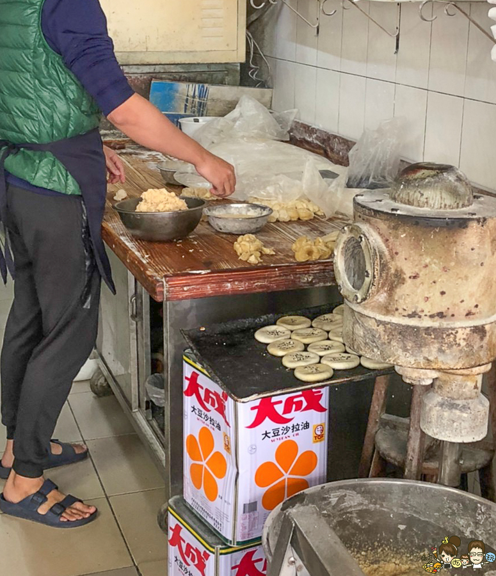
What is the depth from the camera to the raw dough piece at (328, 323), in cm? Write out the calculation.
Edges: (312, 322), (342, 322)
Real size across the view ≈ 7.4 cm
Size in the image = 342 − 312 = 30 px
Focal length ≈ 780 px
Depth = focal length × real size ÷ size in the image = 780 × 7.4 ÷ 30 = 192.4 cm
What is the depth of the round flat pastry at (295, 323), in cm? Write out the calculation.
Edges: (276, 323), (311, 323)
Real size across the view ≈ 8.7 cm
Size in the image = 311 − 276 = 35 px
Depth = focal length × real size ÷ size in the image = 780 × 8.7 ÷ 35 = 193.9 cm
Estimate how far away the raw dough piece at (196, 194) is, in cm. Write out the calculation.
Edges: (181, 191), (216, 197)
Real size across the view ≈ 11.6 cm
Size in the image = √((216 − 181)² + (197 − 191)²) = 36 px
Depth = focal length × real size ÷ size in the image = 780 × 11.6 ÷ 36 = 251.3 cm
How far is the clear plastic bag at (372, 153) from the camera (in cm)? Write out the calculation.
Edges: (382, 122), (382, 188)
Real size across the view ≈ 21.9 cm
Size in the image = 188 − 122 = 66 px
Depth = focal length × real size ÷ size in the image = 780 × 21.9 ÷ 66 = 258.8 cm
